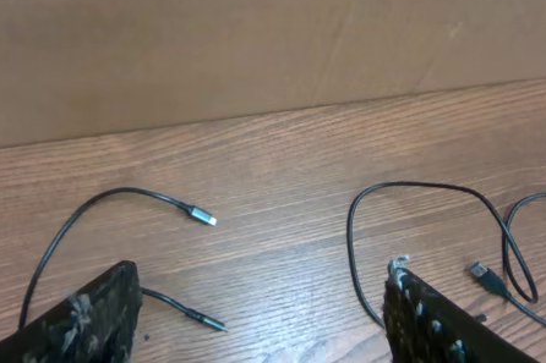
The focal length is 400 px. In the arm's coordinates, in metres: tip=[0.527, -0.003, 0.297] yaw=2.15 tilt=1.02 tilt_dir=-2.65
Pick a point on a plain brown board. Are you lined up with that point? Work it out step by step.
Plain brown board: at (66, 31)
Spot straight below the gripper: (219, 361)
Error right in the picture ≈ -0.143 m
Error up in the picture ≈ 0.223 m
Picture right, in the arm's axes = (cos(yaw), sin(yaw)) = (cos(2.15), sin(2.15)) = (-0.547, 0.837)
Picture up, in the arm's axes = (-sin(yaw), cos(yaw)) = (-0.837, -0.547)
Move = error right * picture right + error up * picture up = -0.143 * (-0.547, 0.837) + 0.223 * (-0.837, -0.547) = (-0.108, -0.242) m
Goal = tip + move = (0.527, -0.003) + (-0.108, -0.242) = (0.419, -0.245) m
Distance to move = sqrt((-0.108)^2 + (-0.242)^2) = 0.265 m
Lined up (within 0.02 m)? 0.265 >= 0.02, so no
